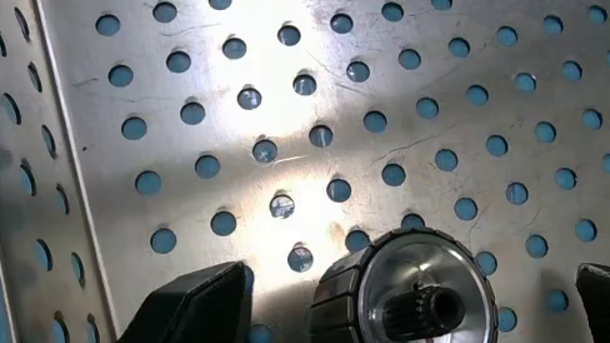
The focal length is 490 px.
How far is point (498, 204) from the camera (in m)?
0.126
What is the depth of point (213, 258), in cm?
11.4
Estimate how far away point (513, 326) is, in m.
0.121
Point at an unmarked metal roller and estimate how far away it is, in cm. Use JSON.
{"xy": [404, 314], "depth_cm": 8.9}
